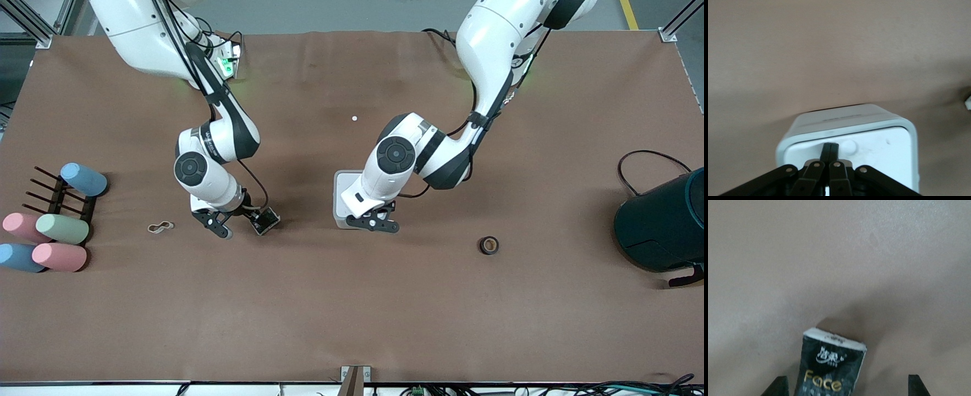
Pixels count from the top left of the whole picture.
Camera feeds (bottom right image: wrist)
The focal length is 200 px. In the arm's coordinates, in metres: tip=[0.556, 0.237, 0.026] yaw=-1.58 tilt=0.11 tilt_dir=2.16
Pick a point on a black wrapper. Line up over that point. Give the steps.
Black wrapper: at (828, 381)
Spot straight below the gripper: (849, 378)
Offset right in the picture ≈ -0.017 m
Offset up in the picture ≈ -0.003 m
Picture right, in the arm's axes = (cos(yaw), sin(yaw)) = (cos(-1.58), sin(-1.58)) = (-0.009, -1.000)
Picture up, in the arm's axes = (-sin(yaw), cos(yaw)) = (1.000, -0.009)
Move = offset right × picture right + offset up × picture up = -0.017 × (-0.009, -1.000) + (-0.003) × (1.000, -0.009) = (-0.003, 0.017) m
New position = tip + move = (0.556, 0.237) + (-0.003, 0.017) = (0.553, 0.254) m
Length of the move = √((-0.003)² + 0.017²) = 0.017 m
Lined up before the move (within 0.02 m)? 0.017 < 0.02, so yes
